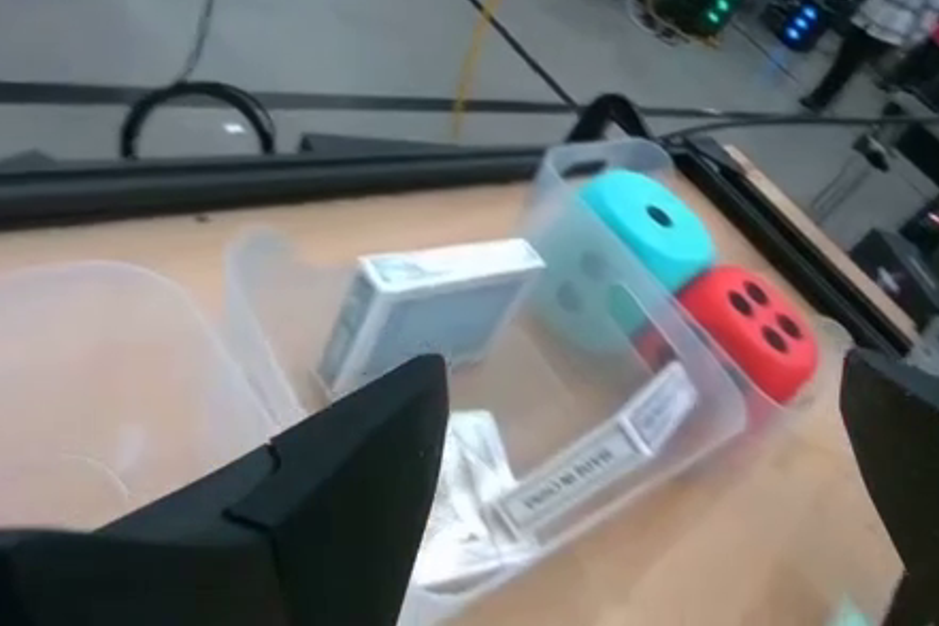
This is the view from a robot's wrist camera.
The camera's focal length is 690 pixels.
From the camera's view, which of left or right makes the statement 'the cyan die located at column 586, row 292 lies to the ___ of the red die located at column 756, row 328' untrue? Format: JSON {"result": "right"}
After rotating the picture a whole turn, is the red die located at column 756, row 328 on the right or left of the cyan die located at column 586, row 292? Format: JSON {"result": "right"}
